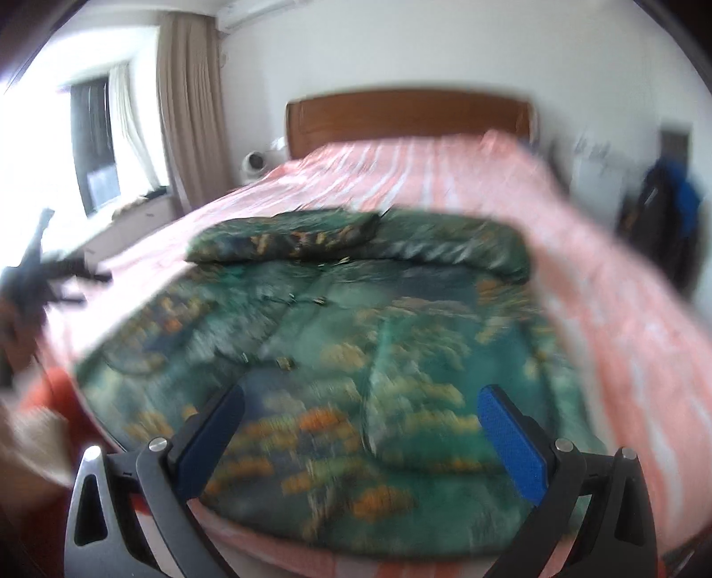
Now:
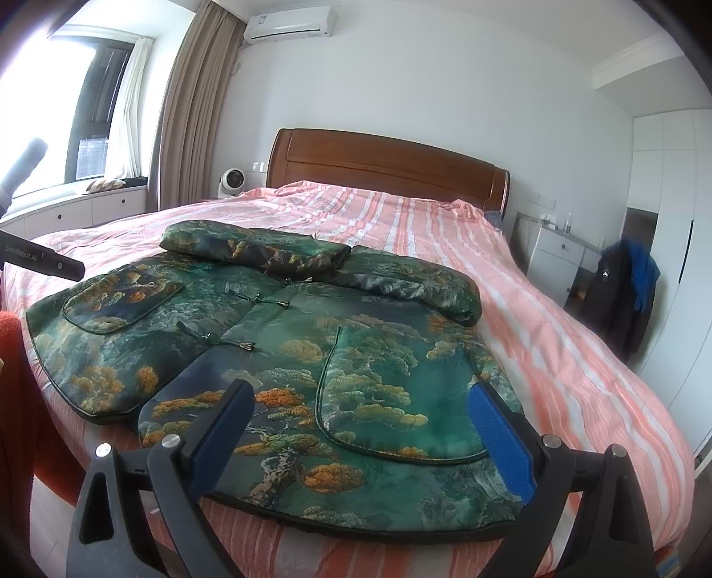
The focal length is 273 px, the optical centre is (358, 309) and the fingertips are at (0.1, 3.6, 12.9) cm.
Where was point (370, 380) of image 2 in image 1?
[417, 382]
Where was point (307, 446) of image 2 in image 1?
[354, 473]
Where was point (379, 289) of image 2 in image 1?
[421, 257]
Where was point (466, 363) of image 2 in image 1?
[521, 341]
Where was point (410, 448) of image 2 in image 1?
[461, 459]
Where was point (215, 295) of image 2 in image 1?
[248, 305]
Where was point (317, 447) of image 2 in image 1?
[364, 472]
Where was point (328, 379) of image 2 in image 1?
[373, 390]
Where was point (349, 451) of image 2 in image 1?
[398, 471]
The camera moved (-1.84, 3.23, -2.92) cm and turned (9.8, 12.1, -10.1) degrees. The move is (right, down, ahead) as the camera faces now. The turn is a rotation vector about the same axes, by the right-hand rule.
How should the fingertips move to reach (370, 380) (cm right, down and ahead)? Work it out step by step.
In image 1: (417, 382)
Lens distortion: small
Corrected for the turn = (417, 382) rotated by (-9.8, -12.1, 10.1) degrees = (342, 438)
Disparity in y = 438 - 380 = 58 px
Pixels from centre = 438 - 309 = 129 px
Depth = (focal length × move down - pixels from centre × move ahead) / disparity = (273 × 3.23 - 129 × (-2.92)) / 58 = (881.79 - (-376.68)) / 58 = 1258.47 / 58 = 21.7 cm
Right of the camera ≈ 1.0 cm
Down from the camera ≈ 5.8 cm
From the fingertips = (right, down, depth) - fingertips = (1.0, 5.8, 21.7) - (0.1, 3.6, 12.9) = (0.9, 2.2, 8.8) cm
Between the fingers? no
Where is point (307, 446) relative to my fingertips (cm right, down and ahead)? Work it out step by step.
In image 1: (354, 473)
Lens distortion: too large to triangulate
Depth by eye ≈ 14.7 cm
Right of the camera ≈ -3.1 cm
Down from the camera ≈ 8.2 cm
From the fingertips = (right, down, depth) - fingertips = (-3.1, 8.2, 14.7) - (0.1, 3.6, 12.9) = (-3.2, 4.6, 1.8) cm
Between the fingers? no
